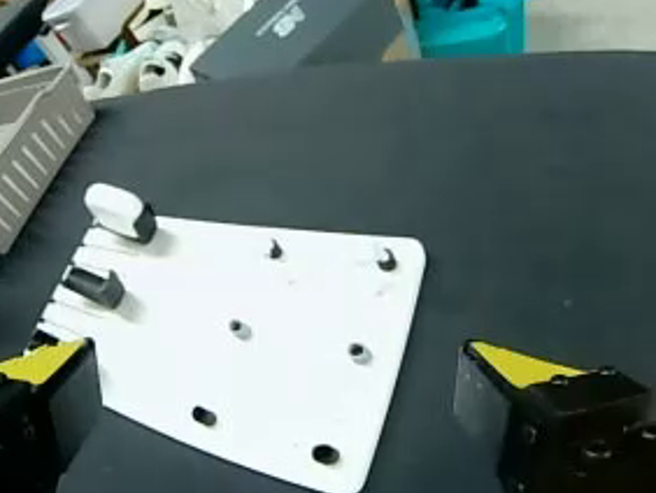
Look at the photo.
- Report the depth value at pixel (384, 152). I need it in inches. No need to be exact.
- roughly 14 in
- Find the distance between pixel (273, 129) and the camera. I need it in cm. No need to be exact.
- roughly 42 cm
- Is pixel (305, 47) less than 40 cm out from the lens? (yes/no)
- no
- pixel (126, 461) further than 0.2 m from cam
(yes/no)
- yes
